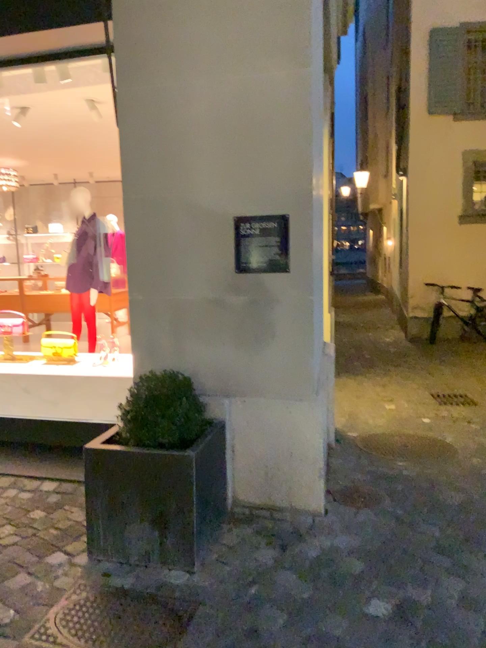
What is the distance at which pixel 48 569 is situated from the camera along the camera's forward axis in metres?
2.23

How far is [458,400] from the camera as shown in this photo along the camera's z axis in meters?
4.98

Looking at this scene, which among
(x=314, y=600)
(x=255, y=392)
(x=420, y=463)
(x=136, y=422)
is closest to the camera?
(x=314, y=600)

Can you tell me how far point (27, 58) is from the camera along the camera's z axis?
3.22 metres

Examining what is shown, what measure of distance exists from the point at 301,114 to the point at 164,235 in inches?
35.2

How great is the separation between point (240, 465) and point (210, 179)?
147cm

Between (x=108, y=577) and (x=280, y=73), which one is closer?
(x=108, y=577)

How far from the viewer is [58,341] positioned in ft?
13.7

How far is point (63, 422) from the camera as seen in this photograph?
3746mm

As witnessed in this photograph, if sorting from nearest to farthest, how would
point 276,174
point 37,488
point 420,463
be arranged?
point 276,174
point 37,488
point 420,463

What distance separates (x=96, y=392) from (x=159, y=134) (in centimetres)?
191

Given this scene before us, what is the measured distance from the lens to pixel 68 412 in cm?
381

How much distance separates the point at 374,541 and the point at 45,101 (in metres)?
4.01

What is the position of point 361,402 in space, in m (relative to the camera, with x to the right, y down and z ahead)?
(1.10, 0.79, 4.93)

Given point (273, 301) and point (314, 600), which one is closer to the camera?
point (314, 600)

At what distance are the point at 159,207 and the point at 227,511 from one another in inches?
62.0

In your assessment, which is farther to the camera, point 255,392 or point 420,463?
point 420,463

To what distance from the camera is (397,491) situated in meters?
2.98

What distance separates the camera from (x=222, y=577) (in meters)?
2.17

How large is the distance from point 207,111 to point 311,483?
1.92 meters

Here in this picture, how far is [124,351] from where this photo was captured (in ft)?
13.5

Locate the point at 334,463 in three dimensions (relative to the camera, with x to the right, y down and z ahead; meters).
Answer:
(0.58, 0.93, 3.40)

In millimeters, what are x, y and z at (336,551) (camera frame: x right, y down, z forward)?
(416, 1031, 2357)
